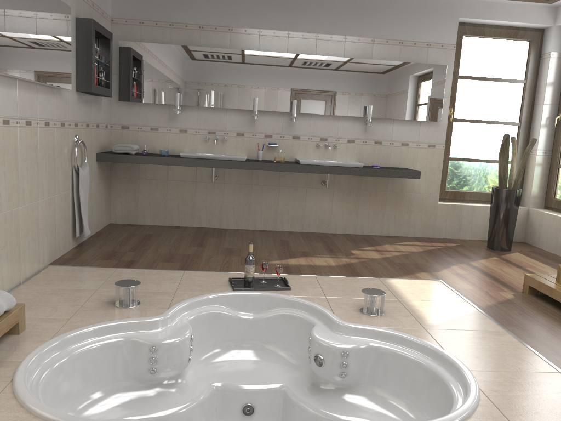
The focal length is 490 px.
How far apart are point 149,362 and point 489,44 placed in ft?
16.3

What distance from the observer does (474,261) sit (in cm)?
454

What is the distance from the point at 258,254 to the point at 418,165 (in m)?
2.25

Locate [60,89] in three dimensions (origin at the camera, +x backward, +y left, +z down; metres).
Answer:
(-3.69, 1.67, -0.92)

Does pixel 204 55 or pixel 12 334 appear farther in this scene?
pixel 204 55

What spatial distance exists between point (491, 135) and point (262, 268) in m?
3.60

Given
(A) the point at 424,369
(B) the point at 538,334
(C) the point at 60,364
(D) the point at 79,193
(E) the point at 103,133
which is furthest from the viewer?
(E) the point at 103,133

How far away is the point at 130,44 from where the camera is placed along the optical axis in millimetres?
4923

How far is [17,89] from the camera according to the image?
3.01 m

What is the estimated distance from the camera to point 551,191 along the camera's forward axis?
17.9 ft

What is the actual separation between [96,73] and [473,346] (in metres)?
3.62

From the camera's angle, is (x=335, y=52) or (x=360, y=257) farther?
(x=335, y=52)

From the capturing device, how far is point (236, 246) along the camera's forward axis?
4547 mm

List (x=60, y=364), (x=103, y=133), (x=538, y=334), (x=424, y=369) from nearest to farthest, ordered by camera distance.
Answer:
(x=60, y=364) → (x=424, y=369) → (x=538, y=334) → (x=103, y=133)

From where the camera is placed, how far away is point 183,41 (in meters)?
5.04

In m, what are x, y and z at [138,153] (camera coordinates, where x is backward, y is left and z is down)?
(-5.09, 1.48, -0.60)

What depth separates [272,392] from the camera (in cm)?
285

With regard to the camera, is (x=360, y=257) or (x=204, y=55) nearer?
(x=360, y=257)

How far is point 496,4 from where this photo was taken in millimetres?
5202

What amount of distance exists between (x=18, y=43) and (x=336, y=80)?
3.15 m

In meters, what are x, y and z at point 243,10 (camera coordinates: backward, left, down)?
(-5.03, 0.38, -2.07)

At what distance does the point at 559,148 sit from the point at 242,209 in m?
3.55

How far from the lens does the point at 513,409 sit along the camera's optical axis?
2003 millimetres
